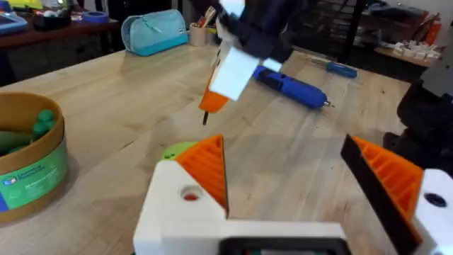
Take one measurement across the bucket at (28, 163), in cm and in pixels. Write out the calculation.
True span ≈ 14.6 cm
Opposite edges: (34, 94), (34, 212)
Apparent span = 212 − 94 = 118 px
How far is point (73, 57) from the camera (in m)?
2.419
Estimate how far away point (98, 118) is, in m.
0.471
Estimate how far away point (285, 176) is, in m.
0.404
